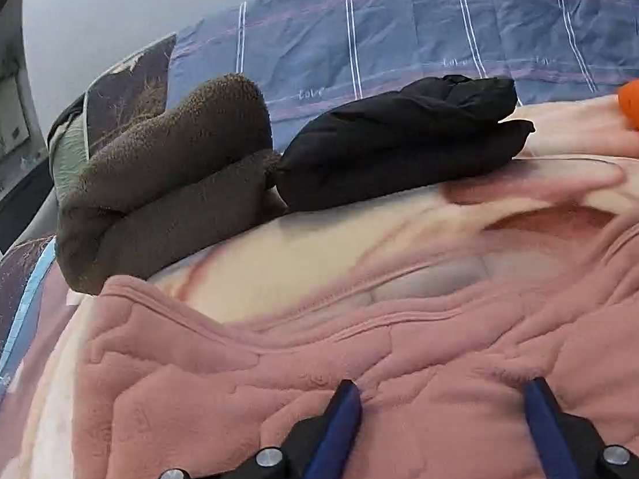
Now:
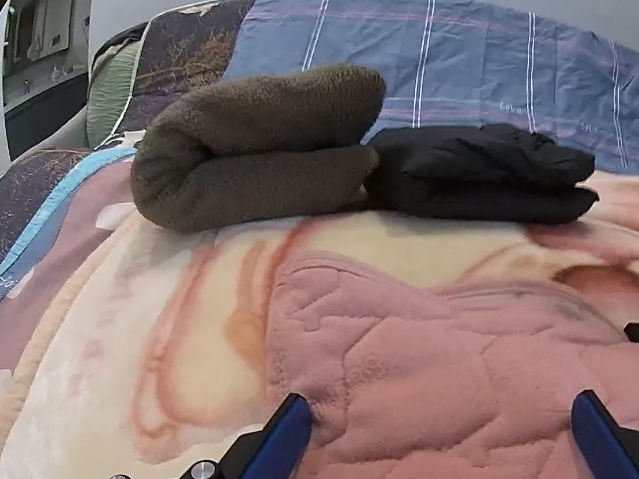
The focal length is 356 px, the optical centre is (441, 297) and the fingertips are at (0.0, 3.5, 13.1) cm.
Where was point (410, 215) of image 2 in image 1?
[312, 211]
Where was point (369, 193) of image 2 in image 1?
[282, 198]
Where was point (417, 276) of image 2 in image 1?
[300, 283]
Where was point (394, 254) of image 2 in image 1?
[283, 262]
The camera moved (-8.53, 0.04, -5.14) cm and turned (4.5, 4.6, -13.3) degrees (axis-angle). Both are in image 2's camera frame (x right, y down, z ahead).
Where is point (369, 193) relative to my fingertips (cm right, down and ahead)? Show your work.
Same point in image 1: (282, 198)
Lens distortion: too large to triangulate
Depth by eye ≈ 33.5 cm
Right of the camera ≈ -7.1 cm
Down from the camera ≈ -10.2 cm
Offset = (right, down, depth) − fingertips = (-7.1, -10.2, 33.5) − (0.0, 3.5, 13.1) = (-7.1, -13.7, 20.4) cm
Would closing now pinch that exact spot? no
